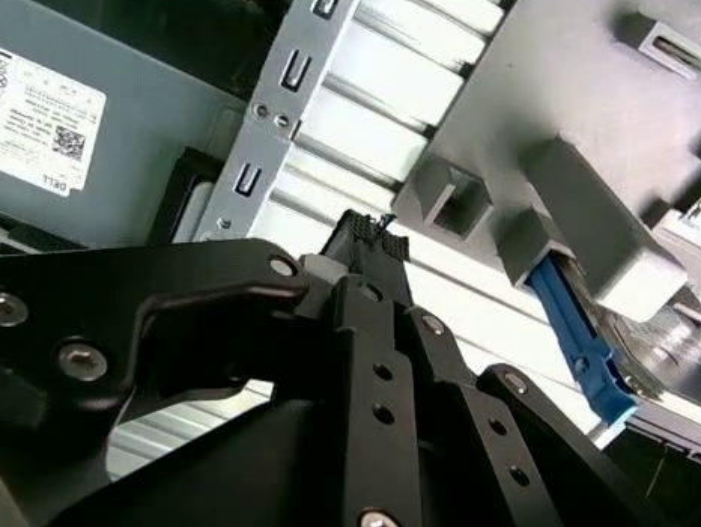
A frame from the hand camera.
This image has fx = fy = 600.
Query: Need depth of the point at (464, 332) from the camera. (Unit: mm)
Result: 431 millimetres.
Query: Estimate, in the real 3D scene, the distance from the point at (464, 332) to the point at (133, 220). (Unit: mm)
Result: 278 millimetres.
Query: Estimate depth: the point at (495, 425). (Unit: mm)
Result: 97 millimetres.
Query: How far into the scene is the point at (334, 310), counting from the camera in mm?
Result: 114 millimetres.
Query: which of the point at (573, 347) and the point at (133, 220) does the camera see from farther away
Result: The point at (573, 347).
